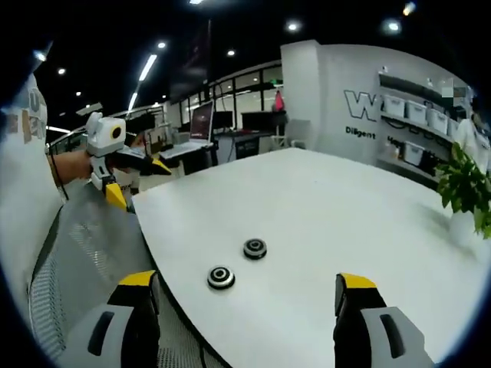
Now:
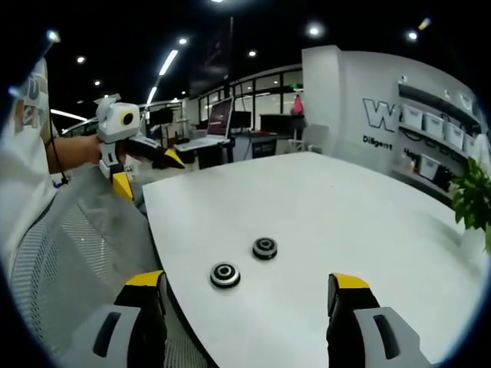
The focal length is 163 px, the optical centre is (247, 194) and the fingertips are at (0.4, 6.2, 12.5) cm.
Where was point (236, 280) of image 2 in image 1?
[231, 281]
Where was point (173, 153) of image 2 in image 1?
[158, 161]
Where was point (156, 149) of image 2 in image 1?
[144, 159]
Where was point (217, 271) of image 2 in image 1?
[213, 274]
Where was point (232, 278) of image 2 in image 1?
[228, 280]
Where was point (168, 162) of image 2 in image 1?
[155, 171]
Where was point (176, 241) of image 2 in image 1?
[171, 248]
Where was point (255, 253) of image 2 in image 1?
[245, 254]
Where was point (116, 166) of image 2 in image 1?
[108, 178]
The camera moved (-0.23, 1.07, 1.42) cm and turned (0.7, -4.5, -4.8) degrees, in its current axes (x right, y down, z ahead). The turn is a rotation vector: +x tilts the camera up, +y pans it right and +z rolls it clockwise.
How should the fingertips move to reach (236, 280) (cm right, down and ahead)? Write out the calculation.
In image 1: (231, 281)
Lens distortion: too large to triangulate
Depth by eye ≈ 20.8 cm
Right of the camera ≈ -1.6 cm
Down from the camera ≈ 12.3 cm
From the fingertips = (right, down, depth) - fingertips = (-1.6, 12.3, 20.8) - (0.4, 6.2, 12.5) = (-2.0, 6.1, 8.3) cm
Would closing now pinch that exact spot? no
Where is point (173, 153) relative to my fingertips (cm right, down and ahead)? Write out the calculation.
In image 1: (158, 161)
Lens distortion: too large to triangulate
Depth by eye ≈ 26.4 cm
Right of the camera ≈ -13.4 cm
Down from the camera ≈ -7.3 cm
From the fingertips = (right, down, depth) - fingertips = (-13.4, -7.3, 26.4) - (0.4, 6.2, 12.5) = (-13.8, -13.5, 13.9) cm
Would closing now pinch that exact spot? no
